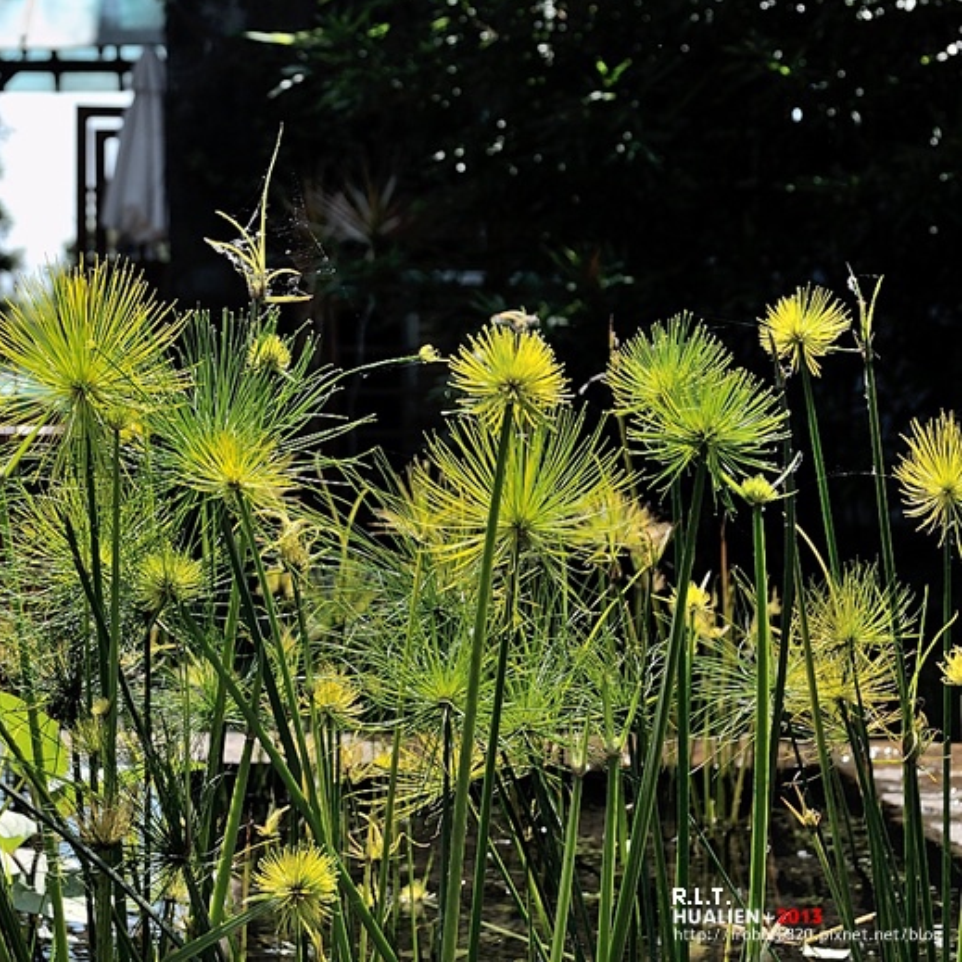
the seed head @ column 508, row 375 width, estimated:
0.09 meters
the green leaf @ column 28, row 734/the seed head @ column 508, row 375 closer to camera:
the seed head
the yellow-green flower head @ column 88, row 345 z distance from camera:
2.22 meters
